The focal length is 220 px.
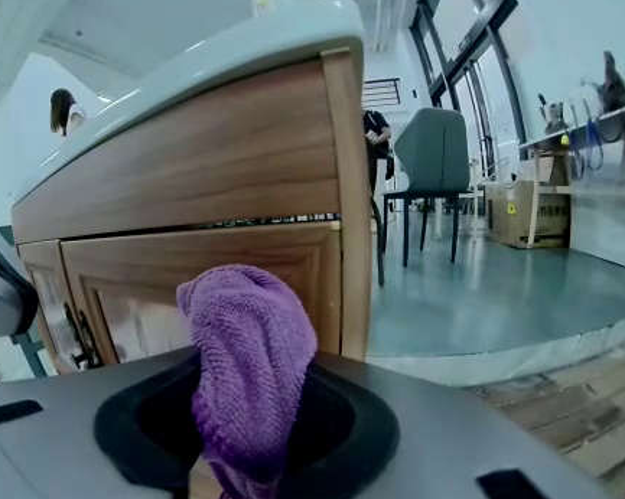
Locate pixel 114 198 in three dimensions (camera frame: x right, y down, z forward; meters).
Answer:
(-0.135, -0.036, 0.109)

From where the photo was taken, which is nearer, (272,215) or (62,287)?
(272,215)

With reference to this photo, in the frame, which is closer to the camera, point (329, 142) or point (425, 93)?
point (329, 142)

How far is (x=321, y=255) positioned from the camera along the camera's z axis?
96 millimetres

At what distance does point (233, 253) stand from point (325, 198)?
5.1 centimetres

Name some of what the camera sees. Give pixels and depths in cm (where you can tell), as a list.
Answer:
- door [134, 299]: 13.2 cm
- cloth [246, 364]

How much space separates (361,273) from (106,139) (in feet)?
0.611

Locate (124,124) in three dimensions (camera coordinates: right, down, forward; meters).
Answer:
(-0.114, -0.082, 0.092)

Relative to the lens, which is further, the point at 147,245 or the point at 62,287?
the point at 62,287

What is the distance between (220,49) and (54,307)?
1.339 feet

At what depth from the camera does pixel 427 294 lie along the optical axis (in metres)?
0.884

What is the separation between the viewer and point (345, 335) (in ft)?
0.336

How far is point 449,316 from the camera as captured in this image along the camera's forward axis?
70.6 centimetres

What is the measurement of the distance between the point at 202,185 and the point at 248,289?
0.059m

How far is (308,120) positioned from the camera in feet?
0.283

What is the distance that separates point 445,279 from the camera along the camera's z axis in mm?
1033

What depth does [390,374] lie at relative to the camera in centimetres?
8.0

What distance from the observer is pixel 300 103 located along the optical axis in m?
0.085
